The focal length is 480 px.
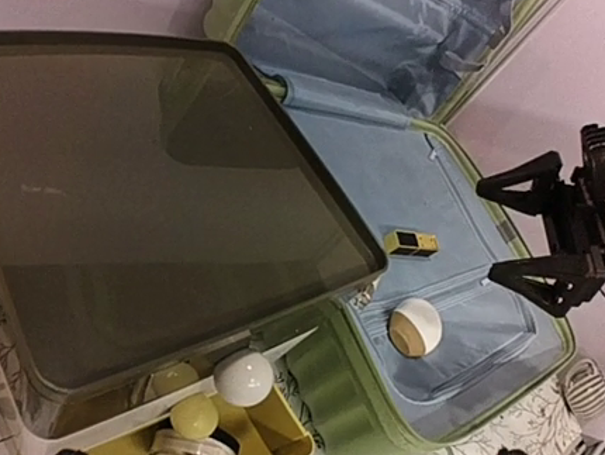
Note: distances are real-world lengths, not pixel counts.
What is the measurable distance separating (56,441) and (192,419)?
8.8cm

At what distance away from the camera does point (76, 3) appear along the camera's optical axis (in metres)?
0.502

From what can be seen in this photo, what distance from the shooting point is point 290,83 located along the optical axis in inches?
20.93

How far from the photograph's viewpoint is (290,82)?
1.744 ft

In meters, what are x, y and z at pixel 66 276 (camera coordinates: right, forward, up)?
(-0.088, 0.165, -0.018)

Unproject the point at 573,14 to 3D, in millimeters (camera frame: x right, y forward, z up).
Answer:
(522, 763, 410)

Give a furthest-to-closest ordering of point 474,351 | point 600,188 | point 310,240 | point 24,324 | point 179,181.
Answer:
point 474,351 → point 600,188 → point 310,240 → point 179,181 → point 24,324

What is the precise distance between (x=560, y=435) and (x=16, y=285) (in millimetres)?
778

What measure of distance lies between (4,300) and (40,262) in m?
0.024

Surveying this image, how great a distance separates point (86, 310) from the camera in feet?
0.529

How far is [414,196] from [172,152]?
1.496 ft

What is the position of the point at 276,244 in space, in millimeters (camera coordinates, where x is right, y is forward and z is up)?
(-13, 238, -8)

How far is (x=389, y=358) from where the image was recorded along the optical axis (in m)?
0.448

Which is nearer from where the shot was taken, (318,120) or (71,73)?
(71,73)

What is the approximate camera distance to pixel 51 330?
149 mm

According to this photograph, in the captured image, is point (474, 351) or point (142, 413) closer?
point (142, 413)

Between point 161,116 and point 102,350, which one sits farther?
point 161,116

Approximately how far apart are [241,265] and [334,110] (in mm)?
418

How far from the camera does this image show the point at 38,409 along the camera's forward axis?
0.149 metres

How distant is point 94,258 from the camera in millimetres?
177

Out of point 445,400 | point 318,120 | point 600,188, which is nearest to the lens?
point 600,188

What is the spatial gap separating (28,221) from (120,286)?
0.149 ft

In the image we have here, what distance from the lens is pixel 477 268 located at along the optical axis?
624 mm
